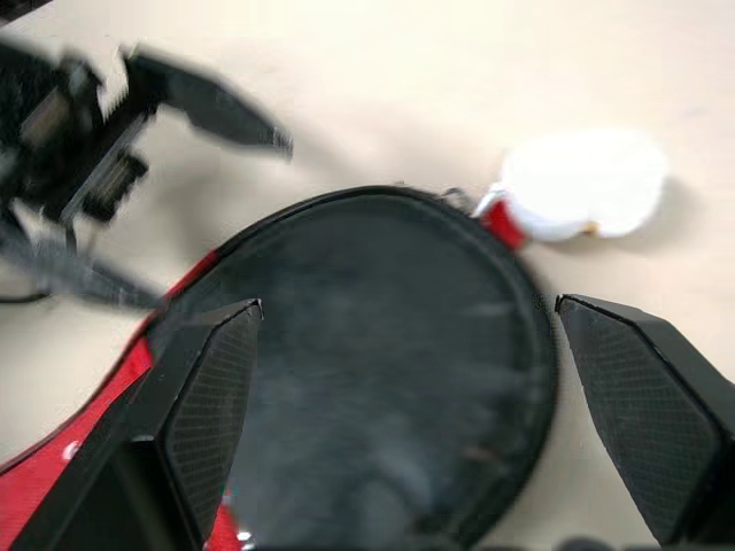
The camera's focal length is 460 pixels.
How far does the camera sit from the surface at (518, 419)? about 15.7 centimetres
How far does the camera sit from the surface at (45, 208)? about 16.1 centimetres
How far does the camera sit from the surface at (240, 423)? about 8.7 centimetres
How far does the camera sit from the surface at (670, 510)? about 6.6 centimetres
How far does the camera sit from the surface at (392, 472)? about 16.1 centimetres
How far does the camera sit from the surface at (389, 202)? about 22.1 centimetres
